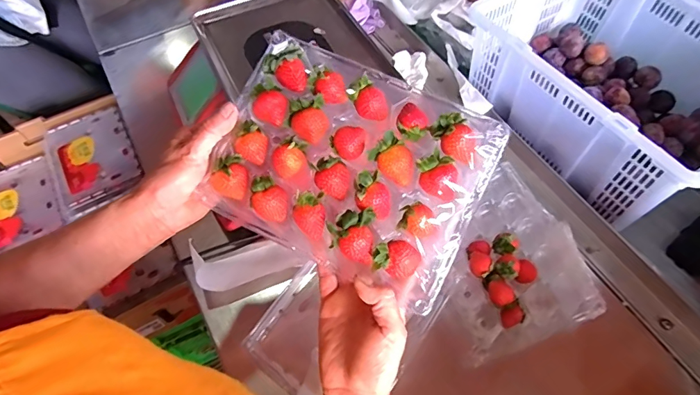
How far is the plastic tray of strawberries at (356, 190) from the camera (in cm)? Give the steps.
Opposite edges: (236, 100), (474, 209)
Physical size: about 23.3 cm
Size in the image = sqrt((474 - 236)^2 + (209 - 100)^2) = 262 px
Focal length: about 430 px
Distance from the camera = focal length * physical size / size in the image = 430 * 23.3 / 262 = 38.2 cm
